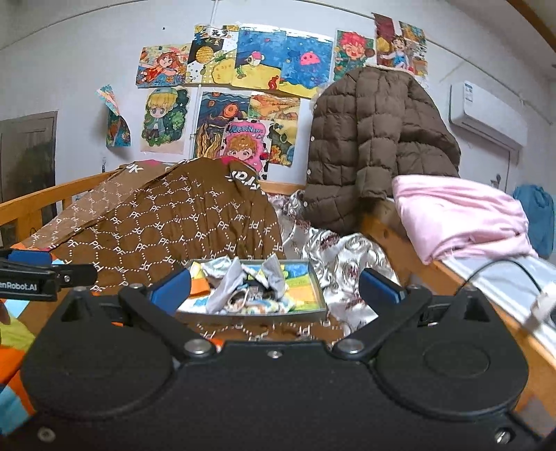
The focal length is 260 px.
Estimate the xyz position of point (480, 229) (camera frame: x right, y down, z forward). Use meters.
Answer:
(0.479, -0.002, 0.498)

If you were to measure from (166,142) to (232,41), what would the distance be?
2.336ft

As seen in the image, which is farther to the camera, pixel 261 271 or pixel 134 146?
pixel 134 146

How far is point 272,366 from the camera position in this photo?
0.180ft

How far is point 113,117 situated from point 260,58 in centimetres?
91.4

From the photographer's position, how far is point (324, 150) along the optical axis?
1.002 m

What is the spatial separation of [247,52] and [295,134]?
577 mm

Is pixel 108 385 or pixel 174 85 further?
pixel 174 85

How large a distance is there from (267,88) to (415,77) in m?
1.056

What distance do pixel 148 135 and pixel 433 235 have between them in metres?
1.413

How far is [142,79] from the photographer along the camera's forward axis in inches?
45.55

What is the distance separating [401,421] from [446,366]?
20 mm

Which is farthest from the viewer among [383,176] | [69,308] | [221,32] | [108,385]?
[221,32]

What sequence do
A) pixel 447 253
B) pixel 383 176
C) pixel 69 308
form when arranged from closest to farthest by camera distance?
pixel 69 308
pixel 447 253
pixel 383 176

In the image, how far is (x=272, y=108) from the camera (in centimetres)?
132.0

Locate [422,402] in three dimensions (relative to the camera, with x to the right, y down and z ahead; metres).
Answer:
(0.028, 0.035, 0.038)

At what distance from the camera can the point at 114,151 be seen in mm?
1212

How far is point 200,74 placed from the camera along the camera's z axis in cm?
121.2

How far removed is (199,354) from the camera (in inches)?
2.22

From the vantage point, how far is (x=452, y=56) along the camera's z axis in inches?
55.37

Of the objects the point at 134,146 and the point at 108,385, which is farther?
the point at 134,146

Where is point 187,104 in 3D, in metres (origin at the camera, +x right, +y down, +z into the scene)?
(-0.529, -0.691, 1.240)

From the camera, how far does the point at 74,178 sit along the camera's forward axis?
118.5 cm
